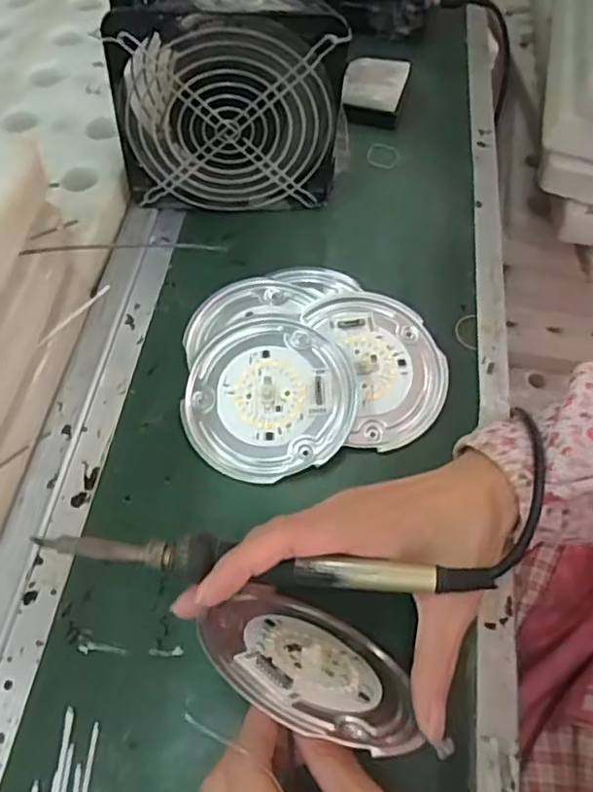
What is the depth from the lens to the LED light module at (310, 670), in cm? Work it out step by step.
Edges: (213, 607), (421, 747)
Actual size parallel to the image plane ~ 11.2 cm
Apparent size = sqrt((421 - 213)**2 + (747 - 607)**2) = 251 px
Focal length ~ 640 px
Distance = focal length * actual size / apparent size = 640 * 11.2 / 251 = 28.6 cm
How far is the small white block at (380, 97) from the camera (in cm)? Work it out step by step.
Edges: (380, 58), (369, 125)
Actual size parallel to the image plane ~ 5.9 cm
Apparent size = sqrt((380 - 369)**2 + (125 - 58)**2) = 68 px
Distance = focal length * actual size / apparent size = 640 * 5.9 / 68 = 55.5 cm
